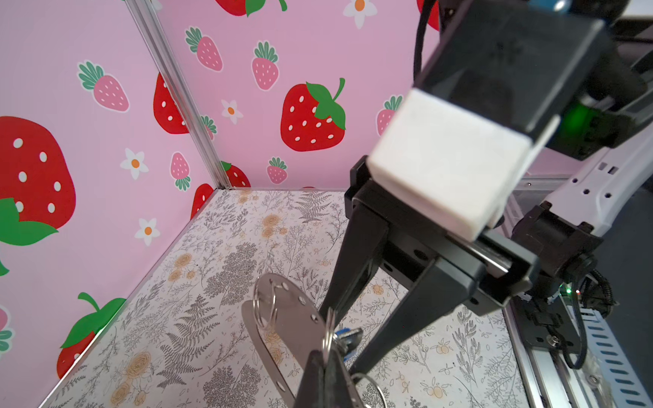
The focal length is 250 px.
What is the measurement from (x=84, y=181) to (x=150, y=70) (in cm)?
29.3

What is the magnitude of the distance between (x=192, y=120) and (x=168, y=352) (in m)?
0.554

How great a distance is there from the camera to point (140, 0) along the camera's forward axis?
1.868 feet

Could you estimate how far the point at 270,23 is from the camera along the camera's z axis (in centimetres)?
55.4

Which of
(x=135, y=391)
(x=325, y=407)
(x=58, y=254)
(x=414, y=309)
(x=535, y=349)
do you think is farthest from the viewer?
(x=58, y=254)

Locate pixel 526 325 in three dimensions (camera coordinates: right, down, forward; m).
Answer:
(0.302, 0.172, 0.374)

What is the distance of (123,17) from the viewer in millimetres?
559

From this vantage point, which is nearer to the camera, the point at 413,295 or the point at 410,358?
the point at 413,295

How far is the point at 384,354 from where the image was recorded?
0.382ft

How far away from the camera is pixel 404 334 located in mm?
115

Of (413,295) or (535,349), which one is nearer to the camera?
(413,295)

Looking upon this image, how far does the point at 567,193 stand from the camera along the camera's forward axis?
330mm

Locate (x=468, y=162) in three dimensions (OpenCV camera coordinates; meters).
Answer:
(0.032, -0.008, 0.058)

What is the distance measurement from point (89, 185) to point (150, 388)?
375 mm

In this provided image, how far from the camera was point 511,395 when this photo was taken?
323 millimetres

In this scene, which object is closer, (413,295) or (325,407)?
(325,407)

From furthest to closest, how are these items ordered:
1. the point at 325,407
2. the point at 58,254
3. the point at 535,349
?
the point at 58,254, the point at 535,349, the point at 325,407

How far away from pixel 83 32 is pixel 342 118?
52.9 centimetres

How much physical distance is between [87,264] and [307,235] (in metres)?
0.437

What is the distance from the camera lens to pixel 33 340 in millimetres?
403

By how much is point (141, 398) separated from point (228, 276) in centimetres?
22.6

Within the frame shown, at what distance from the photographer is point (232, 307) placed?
0.477 metres

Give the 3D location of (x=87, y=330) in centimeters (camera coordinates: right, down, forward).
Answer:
(-46.9, 23.2, 47.7)
